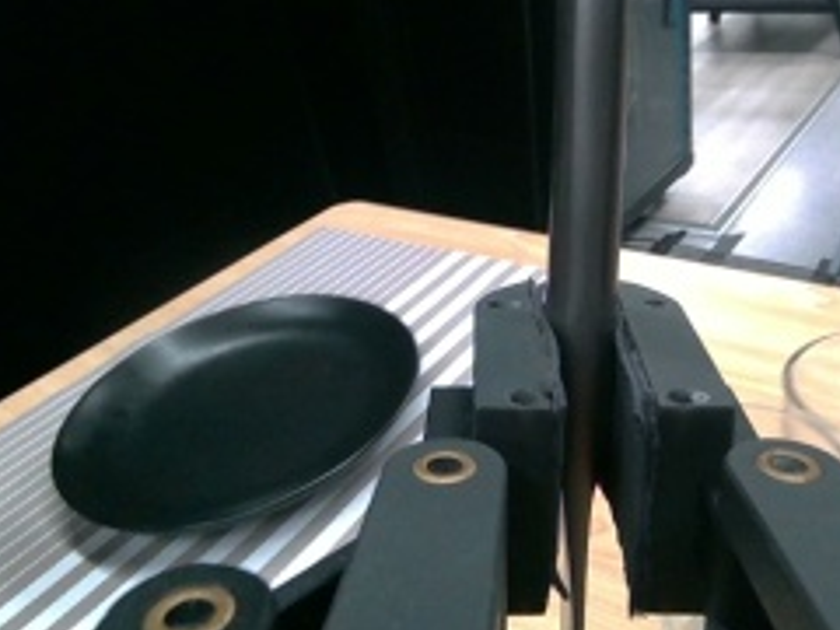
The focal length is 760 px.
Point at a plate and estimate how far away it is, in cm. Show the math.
Position in the image: (236, 414)
Edge pixels: (49, 463), (414, 366)
Span in pixels = sqrt((414 - 49)^2 + (463 - 366)^2) = 378 px
Actual span ≈ 20.6 cm
Distance = focal length * actual span / span in pixels = 760 * 20.6 / 378 = 41.4 cm
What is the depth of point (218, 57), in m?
1.321
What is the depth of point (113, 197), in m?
1.204
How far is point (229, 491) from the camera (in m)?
0.399
